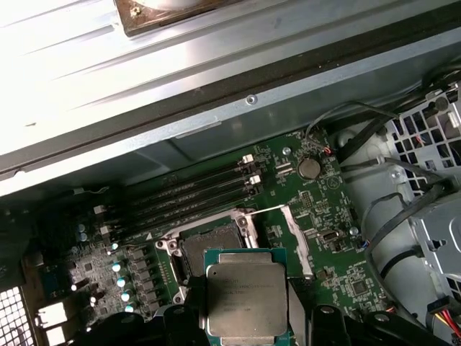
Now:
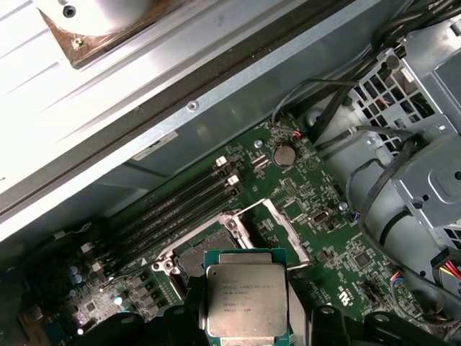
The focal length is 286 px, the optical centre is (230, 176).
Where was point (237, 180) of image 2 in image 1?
[258, 181]
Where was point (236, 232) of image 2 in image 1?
[245, 230]
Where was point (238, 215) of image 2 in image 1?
[251, 215]
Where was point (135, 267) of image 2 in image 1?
[139, 239]
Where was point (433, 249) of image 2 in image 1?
[431, 295]
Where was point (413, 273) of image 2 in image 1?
[406, 312]
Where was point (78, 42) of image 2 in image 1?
[137, 11]
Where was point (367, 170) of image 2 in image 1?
[388, 202]
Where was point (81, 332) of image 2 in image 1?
[74, 289]
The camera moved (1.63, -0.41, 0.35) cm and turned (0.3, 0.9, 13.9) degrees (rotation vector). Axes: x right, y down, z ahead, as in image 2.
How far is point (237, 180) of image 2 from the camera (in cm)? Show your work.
Same point in image 1: (258, 181)
Lens distortion: small
Without the rotation = (258, 181) rotated by (-0.3, -0.9, -13.9) degrees = (254, 176)
Disparity in x = 254 − 237 = 17 px
Pixels from centre = 254 − 230 = 24 px
Depth = (focal length × move right − pixels from centre × move ahead) ÷ disparity = (286 × 1.63 − 24 × 0.35) ÷ 17 = (466.18 − 8.4) ÷ 17 = 457.78 ÷ 17 = 26.9 cm
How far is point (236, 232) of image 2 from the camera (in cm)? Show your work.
Same point in image 1: (245, 230)
Lens distortion: small
Without the rotation = (245, 230) rotated by (-0.3, -0.9, -13.9) degrees = (253, 227)
Disparity in x = 253 − 236 = 17 px
Pixels from centre = 253 − 230 = 23 px
Depth = (focal length × move right − pixels from centre × move ahead) ÷ disparity = (286 × 1.63 − 23 × 0.35) ÷ 17 = (466.18 − 8.05) ÷ 17 = 458.13 ÷ 17 = 26.9 cm
